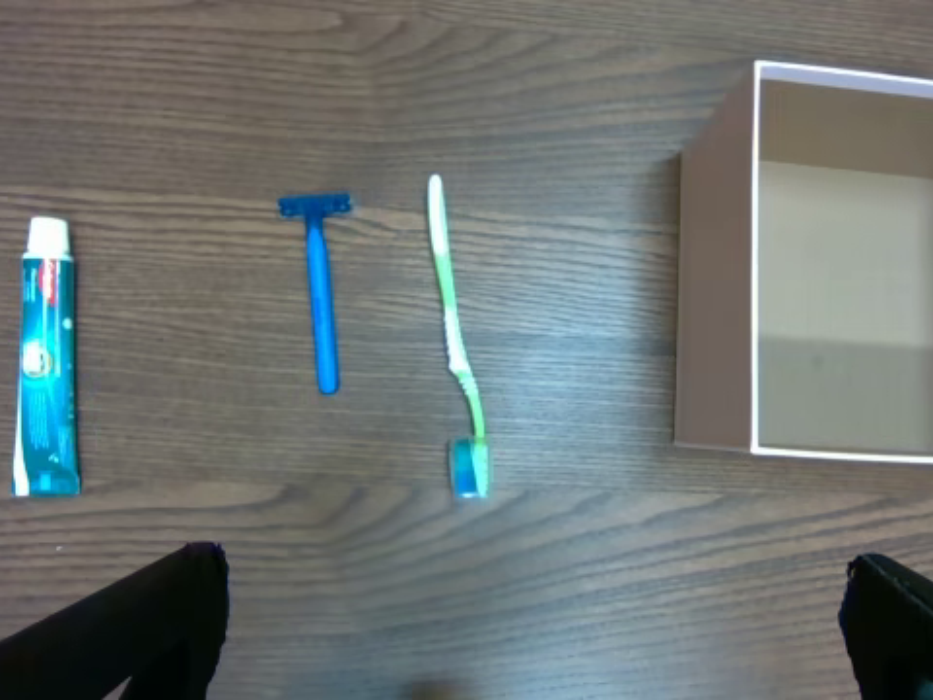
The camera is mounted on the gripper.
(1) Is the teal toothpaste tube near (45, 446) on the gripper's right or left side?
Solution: left
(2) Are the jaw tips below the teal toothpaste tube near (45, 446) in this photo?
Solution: yes
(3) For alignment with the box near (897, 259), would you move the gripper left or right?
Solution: right
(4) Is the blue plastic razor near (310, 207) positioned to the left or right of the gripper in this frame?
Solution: left
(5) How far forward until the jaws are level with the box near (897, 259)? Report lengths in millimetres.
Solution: 325
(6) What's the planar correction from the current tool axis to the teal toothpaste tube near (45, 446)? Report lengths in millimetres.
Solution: 257 left, then 116 down
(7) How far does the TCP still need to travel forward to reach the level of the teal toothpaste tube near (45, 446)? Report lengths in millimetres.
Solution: 200
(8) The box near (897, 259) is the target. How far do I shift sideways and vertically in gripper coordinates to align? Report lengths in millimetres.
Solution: 234 right, then 54 down
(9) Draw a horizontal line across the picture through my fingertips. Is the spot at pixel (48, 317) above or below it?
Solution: above
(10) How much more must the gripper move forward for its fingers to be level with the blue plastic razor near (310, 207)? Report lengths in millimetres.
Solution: 288
